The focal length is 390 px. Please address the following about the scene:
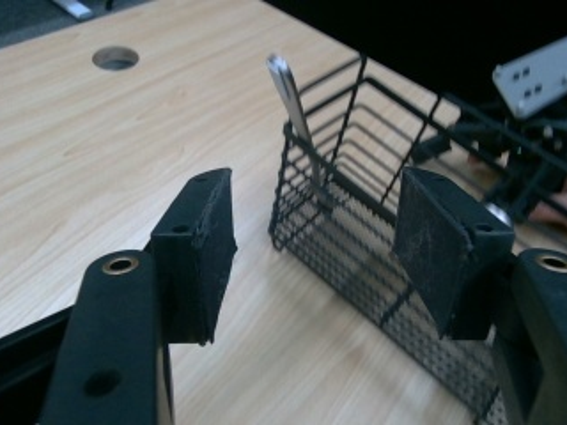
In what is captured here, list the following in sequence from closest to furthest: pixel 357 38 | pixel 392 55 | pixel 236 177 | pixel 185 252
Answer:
pixel 185 252 < pixel 236 177 < pixel 392 55 < pixel 357 38

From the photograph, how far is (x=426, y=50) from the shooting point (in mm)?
1017

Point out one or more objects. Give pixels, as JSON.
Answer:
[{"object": "metal utensil handle", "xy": [291, 94]}, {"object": "basket", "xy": [362, 204]}]

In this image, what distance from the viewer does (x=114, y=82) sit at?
414mm

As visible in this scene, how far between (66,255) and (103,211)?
45 mm

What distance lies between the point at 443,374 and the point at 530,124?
0.192 m

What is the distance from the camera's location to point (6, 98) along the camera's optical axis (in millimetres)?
378

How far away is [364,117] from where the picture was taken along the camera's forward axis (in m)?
0.432

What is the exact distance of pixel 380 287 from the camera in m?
0.302

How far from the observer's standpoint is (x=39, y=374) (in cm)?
6.4

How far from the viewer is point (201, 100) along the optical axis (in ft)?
1.358

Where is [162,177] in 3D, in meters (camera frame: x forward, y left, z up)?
(0.342, 0.107, 0.030)

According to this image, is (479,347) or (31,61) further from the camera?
(31,61)

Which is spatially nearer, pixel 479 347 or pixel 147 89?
pixel 479 347

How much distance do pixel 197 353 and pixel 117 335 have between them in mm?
215

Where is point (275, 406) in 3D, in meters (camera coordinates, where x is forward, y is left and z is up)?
(0.242, 0.005, -0.123)

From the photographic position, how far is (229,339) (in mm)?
264

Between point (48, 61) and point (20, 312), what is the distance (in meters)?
0.294
